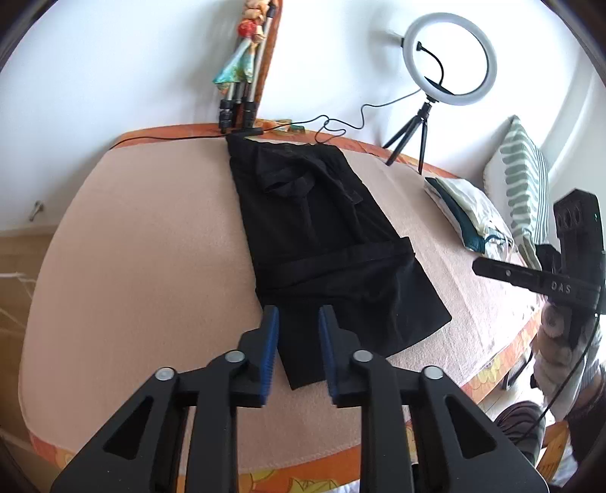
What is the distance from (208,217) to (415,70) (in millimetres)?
532

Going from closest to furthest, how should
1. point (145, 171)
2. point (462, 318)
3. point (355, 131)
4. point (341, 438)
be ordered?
1. point (341, 438)
2. point (462, 318)
3. point (145, 171)
4. point (355, 131)

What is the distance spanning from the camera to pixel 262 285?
22.8 centimetres

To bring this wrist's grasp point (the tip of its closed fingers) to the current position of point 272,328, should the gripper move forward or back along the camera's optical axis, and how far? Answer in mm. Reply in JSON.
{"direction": "back", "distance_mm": 35}

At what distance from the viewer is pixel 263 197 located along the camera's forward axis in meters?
0.303

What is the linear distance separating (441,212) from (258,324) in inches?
18.22

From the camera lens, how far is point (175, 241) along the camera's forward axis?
0.787 ft

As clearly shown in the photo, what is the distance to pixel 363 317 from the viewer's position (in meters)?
0.227

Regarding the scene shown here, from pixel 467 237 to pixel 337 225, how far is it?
0.895 feet

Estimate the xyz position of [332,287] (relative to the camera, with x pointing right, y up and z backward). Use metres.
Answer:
(0.035, -0.039, -0.241)

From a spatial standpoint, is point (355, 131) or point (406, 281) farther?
point (355, 131)

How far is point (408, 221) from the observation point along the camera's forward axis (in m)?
0.379

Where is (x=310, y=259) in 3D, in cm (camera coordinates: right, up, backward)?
(1.3, -1.0, -25.3)

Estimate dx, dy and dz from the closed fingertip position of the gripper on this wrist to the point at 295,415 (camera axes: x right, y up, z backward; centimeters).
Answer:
(-0.3, -10.4, -2.9)

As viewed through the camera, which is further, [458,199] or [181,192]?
[458,199]

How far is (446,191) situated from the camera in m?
0.438

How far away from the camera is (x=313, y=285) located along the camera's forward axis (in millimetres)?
238

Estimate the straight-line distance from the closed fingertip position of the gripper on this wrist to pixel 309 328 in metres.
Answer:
0.087

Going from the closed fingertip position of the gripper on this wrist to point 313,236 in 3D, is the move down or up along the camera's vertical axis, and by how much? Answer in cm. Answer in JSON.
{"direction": "up", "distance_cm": 5.2}

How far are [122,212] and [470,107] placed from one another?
0.966 m

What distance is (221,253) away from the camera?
24.6 cm

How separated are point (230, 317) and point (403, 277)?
21.1cm

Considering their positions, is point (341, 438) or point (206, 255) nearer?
point (341, 438)

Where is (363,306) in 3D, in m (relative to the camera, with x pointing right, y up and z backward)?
(0.069, -0.059, -0.236)

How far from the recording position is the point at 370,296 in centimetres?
24.6

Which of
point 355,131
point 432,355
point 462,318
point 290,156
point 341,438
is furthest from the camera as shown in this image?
point 355,131

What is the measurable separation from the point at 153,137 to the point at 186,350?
441 millimetres
